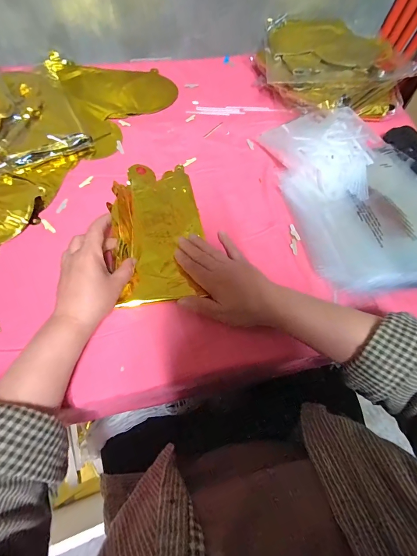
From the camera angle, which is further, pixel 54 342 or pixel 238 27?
pixel 238 27

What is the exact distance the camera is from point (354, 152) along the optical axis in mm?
461

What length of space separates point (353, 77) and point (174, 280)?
0.46 metres

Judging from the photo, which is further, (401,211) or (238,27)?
(238,27)

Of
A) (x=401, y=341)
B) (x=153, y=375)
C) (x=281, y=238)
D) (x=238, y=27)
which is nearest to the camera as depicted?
(x=401, y=341)

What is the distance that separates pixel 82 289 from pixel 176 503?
0.22 meters

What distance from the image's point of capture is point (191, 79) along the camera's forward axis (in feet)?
1.87

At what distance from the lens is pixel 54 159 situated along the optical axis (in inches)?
18.34

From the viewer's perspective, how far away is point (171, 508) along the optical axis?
0.755ft

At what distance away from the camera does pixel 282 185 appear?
47.0 centimetres

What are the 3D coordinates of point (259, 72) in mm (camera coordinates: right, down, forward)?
(98, -395, 571)

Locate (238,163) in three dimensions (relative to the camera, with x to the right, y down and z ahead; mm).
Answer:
(50, -192, 496)

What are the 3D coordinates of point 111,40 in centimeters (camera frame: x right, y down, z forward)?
(-17.8, -43.4, 54.1)

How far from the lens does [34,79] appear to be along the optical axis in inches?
20.15

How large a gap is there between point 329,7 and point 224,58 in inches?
8.42

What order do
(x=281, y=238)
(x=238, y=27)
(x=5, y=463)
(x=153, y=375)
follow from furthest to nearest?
(x=238, y=27) > (x=281, y=238) > (x=153, y=375) > (x=5, y=463)

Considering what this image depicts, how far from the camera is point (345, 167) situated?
1.472 feet

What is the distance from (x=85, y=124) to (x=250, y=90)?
1.028ft

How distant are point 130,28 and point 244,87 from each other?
22.7 cm

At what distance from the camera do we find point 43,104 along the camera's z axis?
486 mm

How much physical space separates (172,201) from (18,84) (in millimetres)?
337

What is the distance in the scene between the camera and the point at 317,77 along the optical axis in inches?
20.18

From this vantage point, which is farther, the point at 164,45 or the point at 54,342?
the point at 164,45
